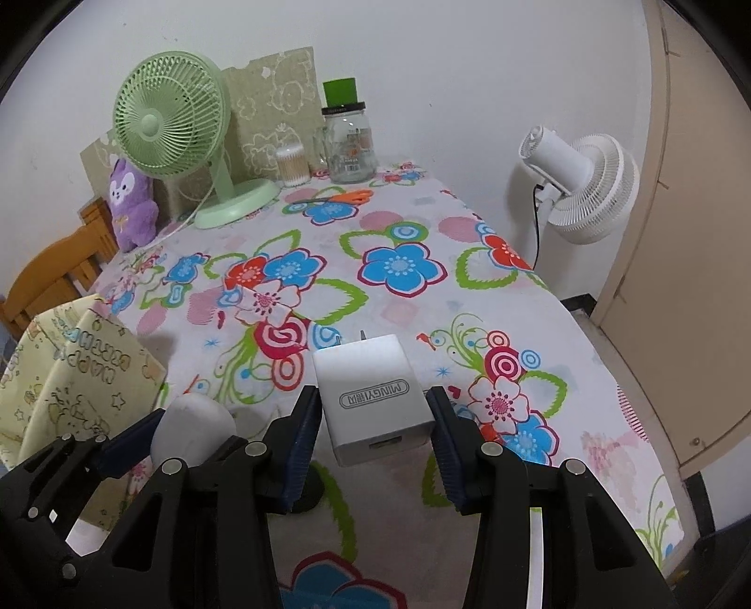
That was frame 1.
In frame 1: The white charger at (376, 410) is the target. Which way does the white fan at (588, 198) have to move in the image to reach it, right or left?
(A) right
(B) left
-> (B)
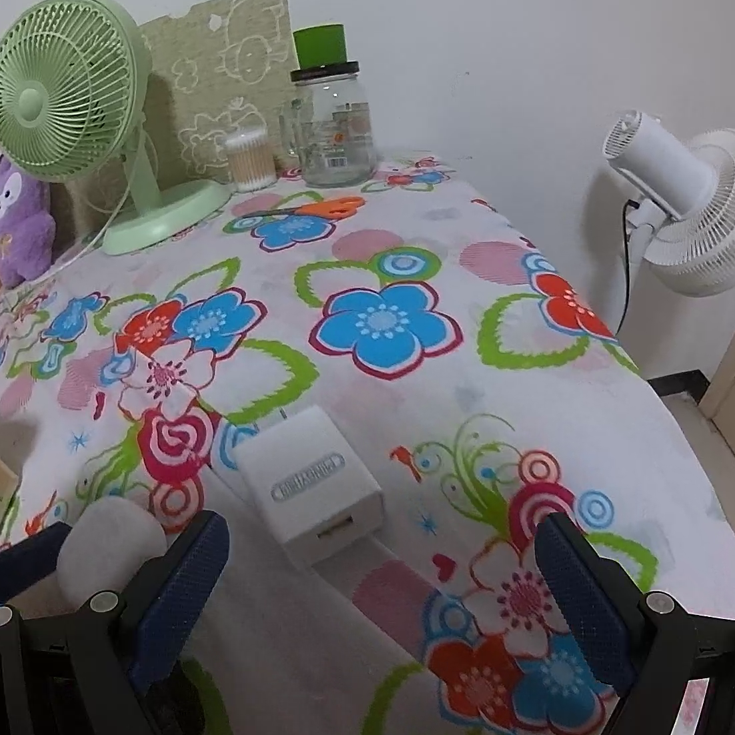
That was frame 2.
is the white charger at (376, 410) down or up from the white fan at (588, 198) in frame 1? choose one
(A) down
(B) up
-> (A)
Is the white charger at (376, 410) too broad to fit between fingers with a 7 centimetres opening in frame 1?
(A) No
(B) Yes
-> (A)
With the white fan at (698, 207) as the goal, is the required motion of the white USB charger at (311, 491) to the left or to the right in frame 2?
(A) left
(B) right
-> (B)
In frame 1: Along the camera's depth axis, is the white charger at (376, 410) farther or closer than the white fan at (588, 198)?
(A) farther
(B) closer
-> (B)
